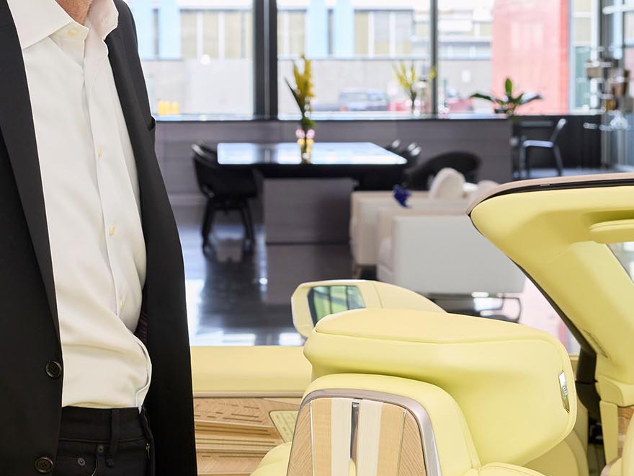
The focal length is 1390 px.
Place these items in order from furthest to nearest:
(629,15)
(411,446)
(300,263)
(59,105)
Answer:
(629,15), (300,263), (59,105), (411,446)

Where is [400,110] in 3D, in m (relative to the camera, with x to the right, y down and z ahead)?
(1.25, -1.89, 20.58)

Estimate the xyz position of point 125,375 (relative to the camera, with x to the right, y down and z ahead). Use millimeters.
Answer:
(-238, 172, 1756)

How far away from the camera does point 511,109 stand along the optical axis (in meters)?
18.2

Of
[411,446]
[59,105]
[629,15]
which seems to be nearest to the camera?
[411,446]

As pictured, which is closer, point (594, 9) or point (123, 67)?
point (123, 67)

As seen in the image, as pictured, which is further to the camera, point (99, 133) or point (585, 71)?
point (585, 71)

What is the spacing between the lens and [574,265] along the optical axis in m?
2.15

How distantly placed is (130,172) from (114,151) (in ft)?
0.17

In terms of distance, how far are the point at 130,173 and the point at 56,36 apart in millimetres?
204

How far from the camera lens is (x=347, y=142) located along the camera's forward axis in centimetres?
1760

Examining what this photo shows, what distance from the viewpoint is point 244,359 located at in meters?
2.72

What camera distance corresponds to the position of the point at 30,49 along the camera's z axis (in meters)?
1.78

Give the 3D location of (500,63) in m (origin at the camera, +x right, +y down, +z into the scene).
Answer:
(2.78, -2.63, 20.80)

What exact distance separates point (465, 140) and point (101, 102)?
52.6 ft

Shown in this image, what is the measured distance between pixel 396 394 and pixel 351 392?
0.06 metres

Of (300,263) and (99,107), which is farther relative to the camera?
(300,263)

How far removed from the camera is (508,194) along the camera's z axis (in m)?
2.01

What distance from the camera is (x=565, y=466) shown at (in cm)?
248

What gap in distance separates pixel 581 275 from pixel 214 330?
6151mm

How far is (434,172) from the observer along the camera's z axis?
42.4ft

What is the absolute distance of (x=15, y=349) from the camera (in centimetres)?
165

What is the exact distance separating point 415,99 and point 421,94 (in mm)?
848
